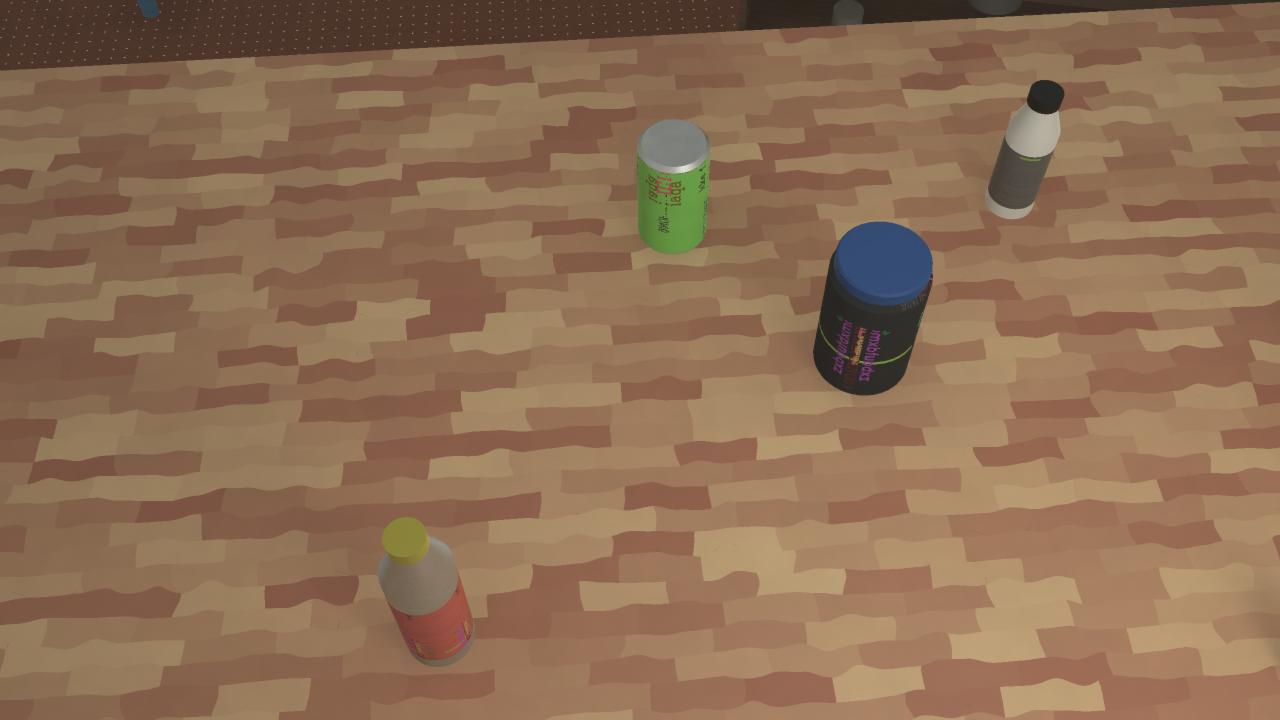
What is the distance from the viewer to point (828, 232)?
1.226 m

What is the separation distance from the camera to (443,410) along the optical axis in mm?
1118

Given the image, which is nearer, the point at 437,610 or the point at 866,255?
the point at 437,610

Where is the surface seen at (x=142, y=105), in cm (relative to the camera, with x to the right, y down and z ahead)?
(-52.4, -26.8, 133.0)

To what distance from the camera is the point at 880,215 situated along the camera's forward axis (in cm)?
123.7

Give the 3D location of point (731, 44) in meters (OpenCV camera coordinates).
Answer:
(0.099, -0.343, 1.373)

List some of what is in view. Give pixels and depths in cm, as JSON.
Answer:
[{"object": "jar", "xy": [872, 307], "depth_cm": 101.3}]

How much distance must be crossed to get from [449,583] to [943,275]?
0.571 m

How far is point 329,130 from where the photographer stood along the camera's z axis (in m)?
1.307

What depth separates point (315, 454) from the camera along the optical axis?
1094 mm

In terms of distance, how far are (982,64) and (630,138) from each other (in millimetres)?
391

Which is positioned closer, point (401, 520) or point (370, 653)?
point (401, 520)

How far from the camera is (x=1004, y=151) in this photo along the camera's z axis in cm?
117.9

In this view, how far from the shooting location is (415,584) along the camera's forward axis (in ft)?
2.870

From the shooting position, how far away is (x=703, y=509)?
106.1 centimetres

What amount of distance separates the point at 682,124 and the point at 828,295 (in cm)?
21.9

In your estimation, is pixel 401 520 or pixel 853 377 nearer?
pixel 401 520

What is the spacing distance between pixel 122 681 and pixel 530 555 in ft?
1.083
